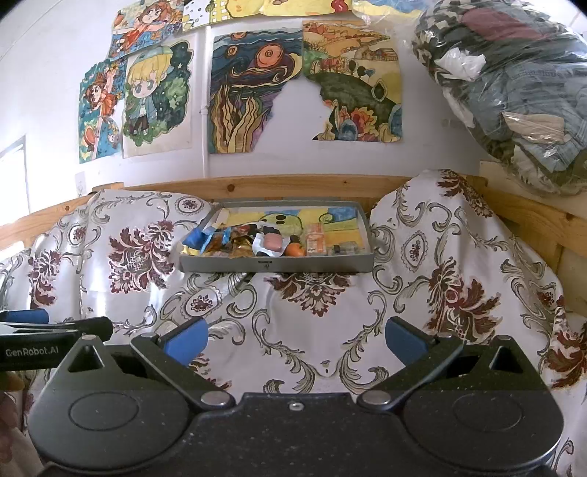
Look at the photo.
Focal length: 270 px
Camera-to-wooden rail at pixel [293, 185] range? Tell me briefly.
Estimated at 25.8 inches.
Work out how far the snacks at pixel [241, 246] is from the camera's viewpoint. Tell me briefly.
19.4 inches, roughly.
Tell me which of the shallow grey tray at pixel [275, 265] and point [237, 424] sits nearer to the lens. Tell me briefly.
Point [237, 424], by the look of it.
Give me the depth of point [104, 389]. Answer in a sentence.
I'd estimate 1.9 inches.
